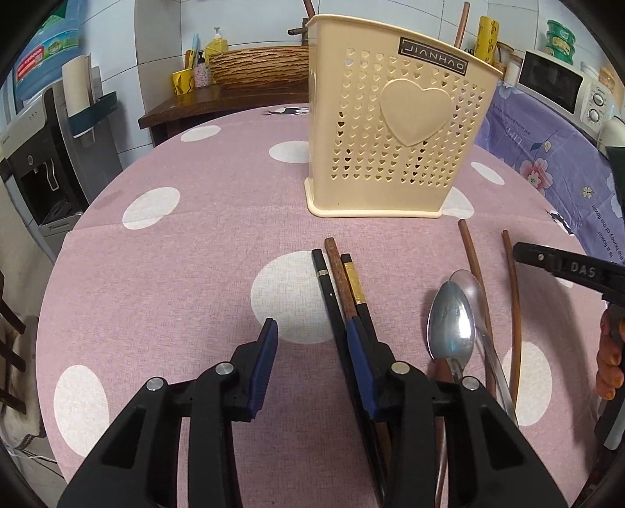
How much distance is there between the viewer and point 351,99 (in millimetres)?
120

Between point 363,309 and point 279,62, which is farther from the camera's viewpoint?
point 279,62

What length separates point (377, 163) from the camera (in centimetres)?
16.3

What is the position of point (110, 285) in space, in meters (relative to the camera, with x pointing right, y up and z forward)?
(-0.162, -0.018, 0.140)

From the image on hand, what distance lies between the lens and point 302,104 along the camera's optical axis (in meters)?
0.443

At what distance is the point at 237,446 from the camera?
89mm

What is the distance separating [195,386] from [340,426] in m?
0.076

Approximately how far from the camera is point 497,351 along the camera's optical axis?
124mm

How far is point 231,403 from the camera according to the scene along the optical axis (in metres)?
0.065

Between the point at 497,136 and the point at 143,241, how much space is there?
3.605 ft

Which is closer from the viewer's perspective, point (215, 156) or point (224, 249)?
point (224, 249)

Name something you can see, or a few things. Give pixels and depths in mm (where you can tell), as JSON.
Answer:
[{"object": "woven basket", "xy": [258, 67], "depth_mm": 480}, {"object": "microwave", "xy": [563, 90]}, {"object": "pink dotted tablecloth", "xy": [188, 242], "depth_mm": 172}, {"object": "water dispenser", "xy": [35, 156]}, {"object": "cream perforated utensil holder", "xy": [395, 125], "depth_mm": 135}]

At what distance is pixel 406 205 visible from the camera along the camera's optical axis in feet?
0.646

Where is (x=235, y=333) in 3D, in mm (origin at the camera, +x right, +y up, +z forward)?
(-45, -41, 130)

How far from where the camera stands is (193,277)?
15.2 centimetres

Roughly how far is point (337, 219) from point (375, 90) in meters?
0.108

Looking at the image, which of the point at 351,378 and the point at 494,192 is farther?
the point at 494,192

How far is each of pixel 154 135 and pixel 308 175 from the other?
2.366 ft
